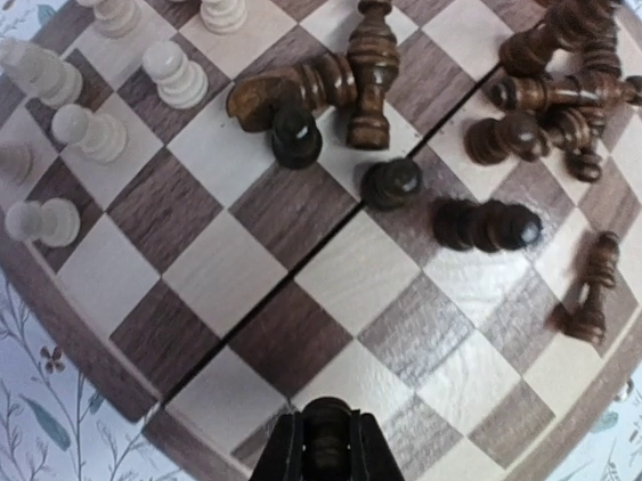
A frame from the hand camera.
Operator: Quick one: depth of the point at [419, 316]?
Robot: It's roughly 12.3 centimeters from the lens.
Operator: Distance between the point at [627, 420] and the dark pawn at [326, 445] please
Robot: They're about 19.9 centimeters apart.
Operator: Out of the dark pawn at [326, 445] and the point at [218, 217], which one is the farther away?
Robot: Looks like the point at [218, 217].
